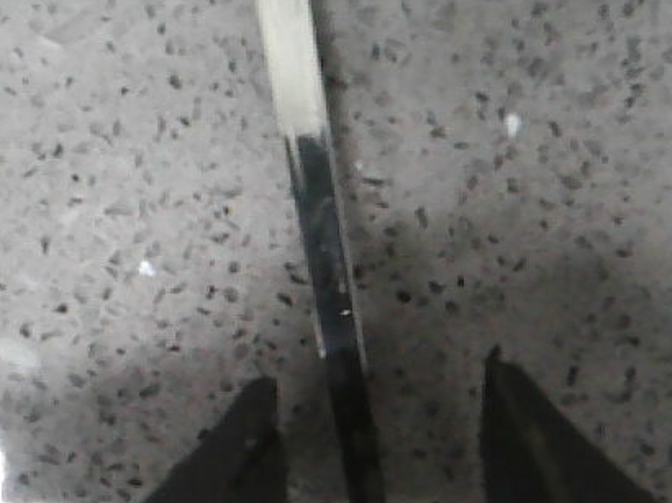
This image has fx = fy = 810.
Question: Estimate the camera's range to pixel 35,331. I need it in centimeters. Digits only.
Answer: 12.9

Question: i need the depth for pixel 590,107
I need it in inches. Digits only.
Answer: 5.2

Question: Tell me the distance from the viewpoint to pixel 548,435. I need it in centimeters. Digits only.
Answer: 9.2

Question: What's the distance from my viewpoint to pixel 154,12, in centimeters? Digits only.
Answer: 12.8

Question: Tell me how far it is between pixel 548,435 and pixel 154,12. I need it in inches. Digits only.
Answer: 3.4

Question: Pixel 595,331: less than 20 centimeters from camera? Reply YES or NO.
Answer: YES

